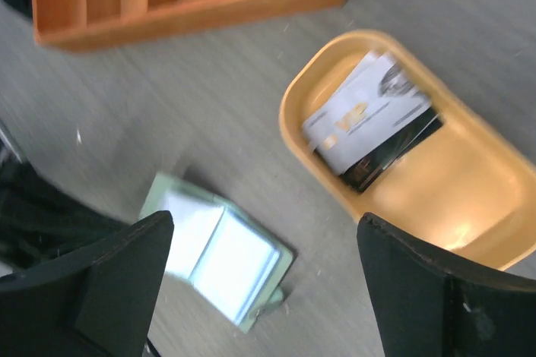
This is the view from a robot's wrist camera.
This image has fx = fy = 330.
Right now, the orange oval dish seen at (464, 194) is 6.8 inches from the gripper tips.
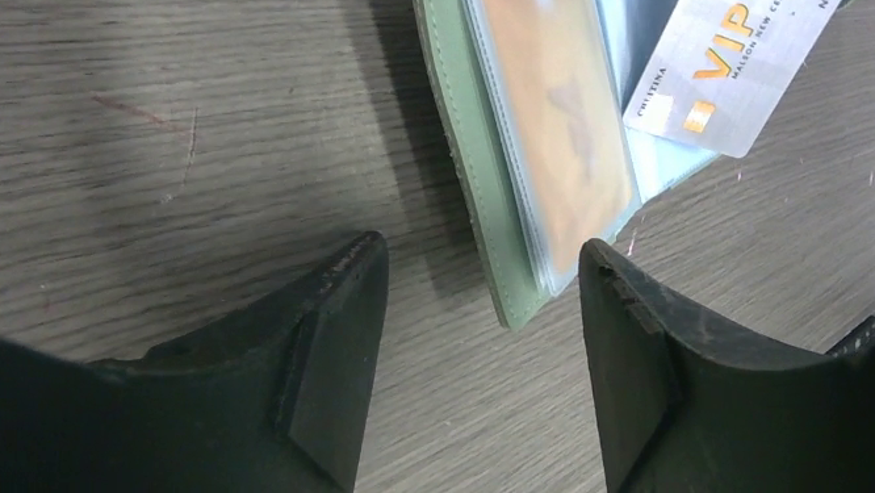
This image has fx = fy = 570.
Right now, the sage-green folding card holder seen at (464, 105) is 1.5 inches from the gripper tips.
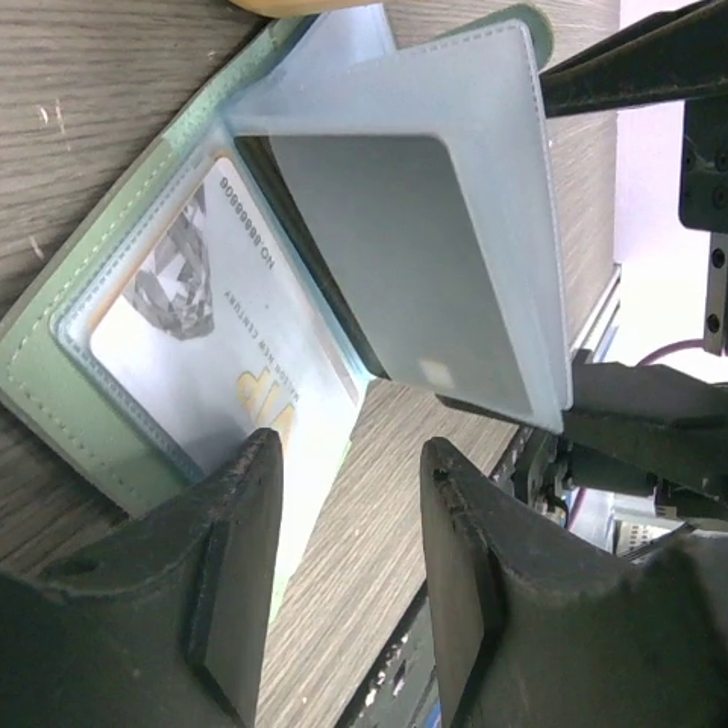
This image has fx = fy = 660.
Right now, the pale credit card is 1.5 inches from the gripper tips.
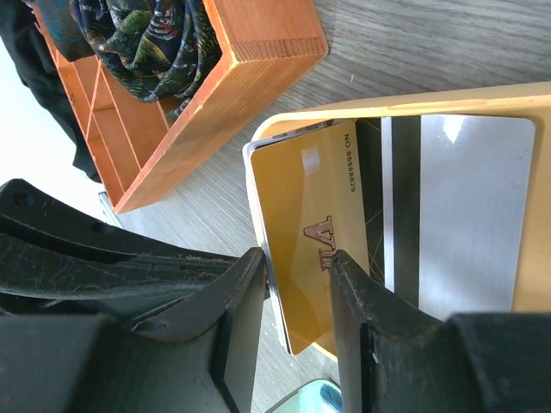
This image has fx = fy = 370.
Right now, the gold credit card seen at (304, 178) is 1.3 inches from the gripper tips.
